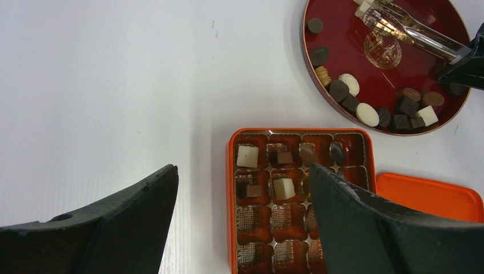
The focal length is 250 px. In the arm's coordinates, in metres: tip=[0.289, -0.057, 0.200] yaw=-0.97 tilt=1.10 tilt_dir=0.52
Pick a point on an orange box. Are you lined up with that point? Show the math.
Orange box: at (249, 209)
Going straight down, the gripper lands at: (224, 180)
Error right in the image ≈ 0.031 m
Error up in the image ≈ -0.036 m
Image right, in the arm's axes = (cos(yaw), sin(yaw)) = (cos(-0.97), sin(-0.97)) = (0.565, -0.825)
Image up, in the arm's axes = (-sin(yaw), cos(yaw)) = (0.825, 0.565)
Move = error right · image right + error up · image up = 0.031 · (0.565, -0.825) + (-0.036) · (0.825, 0.565) = (-0.012, -0.046) m
Target = tip + move = (0.289, -0.057) + (-0.012, -0.046) = (0.277, -0.103) m
Distance to move = √((-0.012)² + (-0.046)²) = 0.048 m
Lined up (within 0.02 m)? 0.048 ≥ 0.02, so no
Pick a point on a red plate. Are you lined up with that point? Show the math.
Red plate: at (402, 68)
Going straight down, the gripper lands at: (224, 180)
Error right in the image ≈ 0.296 m
Error up in the image ≈ 0.182 m
Image right, in the arm's axes = (cos(yaw), sin(yaw)) = (cos(-0.97), sin(-0.97)) = (0.565, -0.825)
Image up, in the arm's axes = (-sin(yaw), cos(yaw)) = (0.825, 0.565)
Move = error right · image right + error up · image up = 0.296 · (0.565, -0.825) + 0.182 · (0.825, 0.565) = (0.317, -0.141) m
Target = tip + move = (0.289, -0.057) + (0.317, -0.141) = (0.606, -0.198) m
Distance to move = √(0.317² + (-0.141)²) = 0.347 m
Lined up (within 0.02 m)? 0.347 ≥ 0.02, so no
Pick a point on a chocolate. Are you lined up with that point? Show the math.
Chocolate: at (338, 88)
Going straight down, the gripper lands at: (224, 180)
Error right in the image ≈ 0.166 m
Error up in the image ≈ 0.132 m
Image right, in the arm's axes = (cos(yaw), sin(yaw)) = (cos(-0.97), sin(-0.97)) = (0.565, -0.825)
Image up, in the arm's axes = (-sin(yaw), cos(yaw)) = (0.825, 0.565)
Move = error right · image right + error up · image up = 0.166 · (0.565, -0.825) + 0.132 · (0.825, 0.565) = (0.203, -0.062) m
Target = tip + move = (0.289, -0.057) + (0.203, -0.062) = (0.492, -0.119) m
Distance to move = √(0.203² + (-0.062)²) = 0.212 m
Lined up (within 0.02 m)? 0.212 ≥ 0.02, so no
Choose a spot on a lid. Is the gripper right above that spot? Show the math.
Lid: at (449, 201)
Going straight down, the gripper lands at: (224, 180)
Error right in the image ≈ 0.352 m
Error up in the image ≈ -0.033 m
Image right, in the arm's axes = (cos(yaw), sin(yaw)) = (cos(-0.97), sin(-0.97)) = (0.565, -0.825)
Image up, in the arm's axes = (-sin(yaw), cos(yaw)) = (0.825, 0.565)
Move = error right · image right + error up · image up = 0.352 · (0.565, -0.825) + (-0.033) · (0.825, 0.565) = (0.172, -0.309) m
Target = tip + move = (0.289, -0.057) + (0.172, -0.309) = (0.461, -0.366) m
Distance to move = √(0.172² + (-0.309)²) = 0.354 m
Lined up (within 0.02 m)? 0.354 ≥ 0.02, so no
